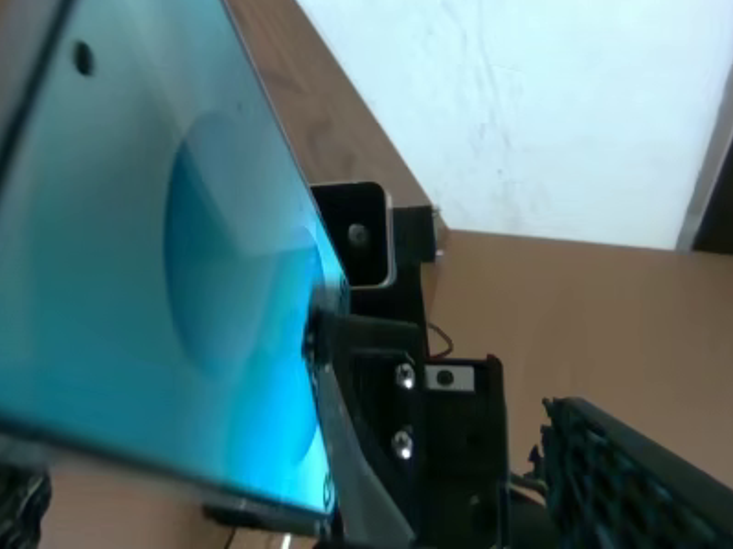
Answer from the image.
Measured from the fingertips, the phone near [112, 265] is 5 cm away.
